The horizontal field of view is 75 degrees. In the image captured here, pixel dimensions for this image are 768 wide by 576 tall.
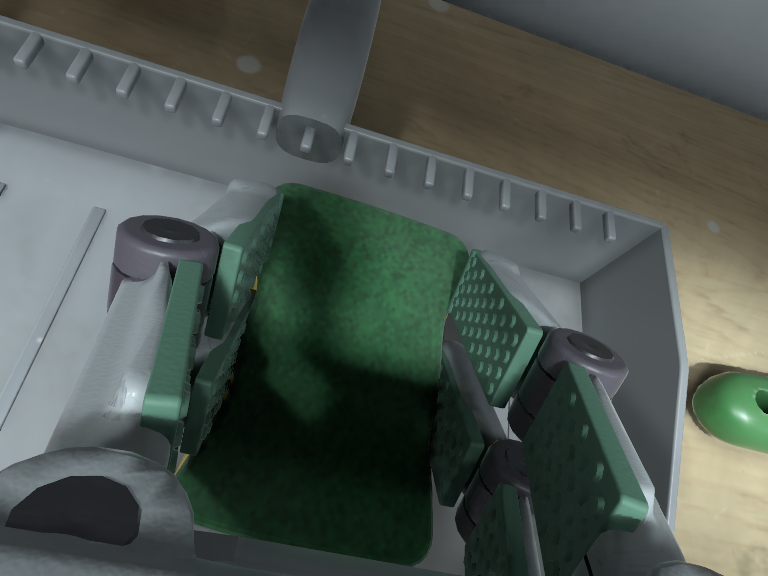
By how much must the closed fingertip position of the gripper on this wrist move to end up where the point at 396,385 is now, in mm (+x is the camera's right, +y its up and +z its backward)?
(11, -15, -3)

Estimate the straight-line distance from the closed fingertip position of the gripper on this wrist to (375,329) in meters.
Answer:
0.009

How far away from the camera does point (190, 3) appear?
21.5 centimetres

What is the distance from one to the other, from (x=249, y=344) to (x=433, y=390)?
0.163ft

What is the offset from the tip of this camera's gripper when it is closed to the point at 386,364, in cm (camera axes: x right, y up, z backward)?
(0.8, -1.0, -0.4)

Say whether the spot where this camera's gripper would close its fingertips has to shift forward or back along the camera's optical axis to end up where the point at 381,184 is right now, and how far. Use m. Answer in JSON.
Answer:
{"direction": "forward", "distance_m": 0.038}

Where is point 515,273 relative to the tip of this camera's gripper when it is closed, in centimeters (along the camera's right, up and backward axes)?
(4.2, 1.4, -0.1)

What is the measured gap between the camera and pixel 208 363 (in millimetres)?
105

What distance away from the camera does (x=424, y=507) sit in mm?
121

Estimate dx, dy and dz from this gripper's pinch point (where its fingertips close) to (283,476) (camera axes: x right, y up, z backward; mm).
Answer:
(-16, -33, 14)

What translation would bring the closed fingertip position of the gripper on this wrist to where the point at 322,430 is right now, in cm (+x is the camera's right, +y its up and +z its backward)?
(-0.8, -2.5, 0.7)

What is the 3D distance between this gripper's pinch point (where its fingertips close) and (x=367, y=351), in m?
0.009

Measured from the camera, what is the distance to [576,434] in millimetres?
74

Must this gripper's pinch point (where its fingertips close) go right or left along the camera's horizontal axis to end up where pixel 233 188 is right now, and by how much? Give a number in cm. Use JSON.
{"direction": "left", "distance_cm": 2.8}

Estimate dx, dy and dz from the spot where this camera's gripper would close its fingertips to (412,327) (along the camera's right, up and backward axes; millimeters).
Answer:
(16, -1, -11)

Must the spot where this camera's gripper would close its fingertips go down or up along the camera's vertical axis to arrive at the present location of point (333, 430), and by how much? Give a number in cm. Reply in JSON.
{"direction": "down", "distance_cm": 2.5}

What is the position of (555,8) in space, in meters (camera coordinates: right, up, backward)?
(0.097, 0.158, -0.281)

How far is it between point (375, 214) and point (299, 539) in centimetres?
9.1

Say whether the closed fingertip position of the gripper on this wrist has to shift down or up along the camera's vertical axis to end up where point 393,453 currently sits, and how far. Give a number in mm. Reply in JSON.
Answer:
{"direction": "down", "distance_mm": 31}

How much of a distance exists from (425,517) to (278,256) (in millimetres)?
77
